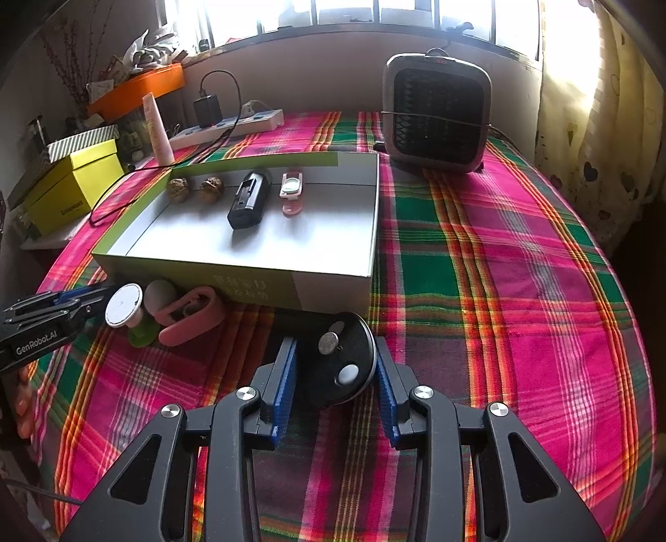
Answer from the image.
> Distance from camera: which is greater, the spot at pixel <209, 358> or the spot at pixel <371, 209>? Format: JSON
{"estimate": "spot at pixel <371, 209>"}
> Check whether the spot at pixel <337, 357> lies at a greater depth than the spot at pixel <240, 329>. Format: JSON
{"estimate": false}
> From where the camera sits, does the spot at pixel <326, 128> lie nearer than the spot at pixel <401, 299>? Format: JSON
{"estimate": false}
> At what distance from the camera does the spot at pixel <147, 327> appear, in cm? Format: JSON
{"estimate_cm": 13.8}
